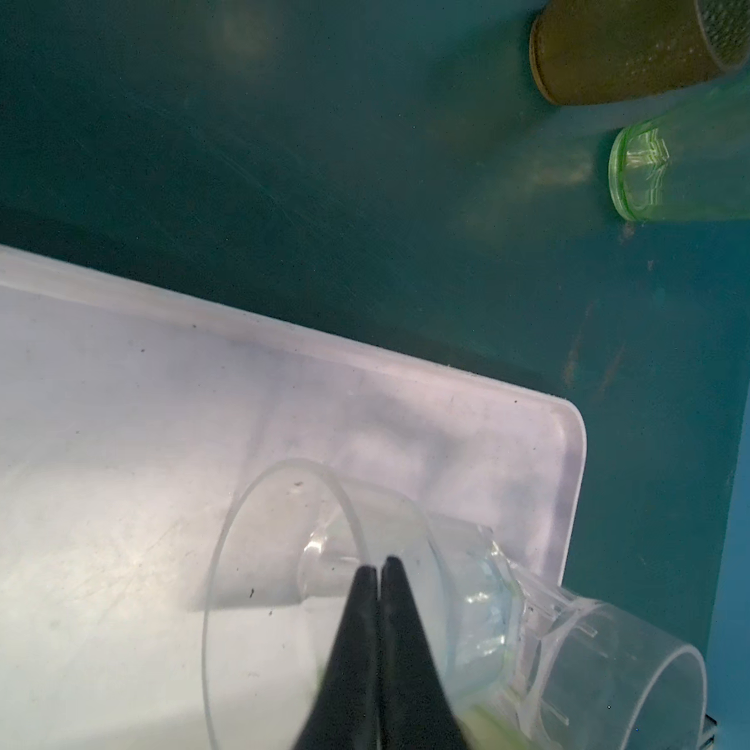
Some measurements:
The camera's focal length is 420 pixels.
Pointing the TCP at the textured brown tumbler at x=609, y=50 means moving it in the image up.
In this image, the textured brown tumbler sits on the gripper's right.
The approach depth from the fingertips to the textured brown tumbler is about 16.8 centimeters.
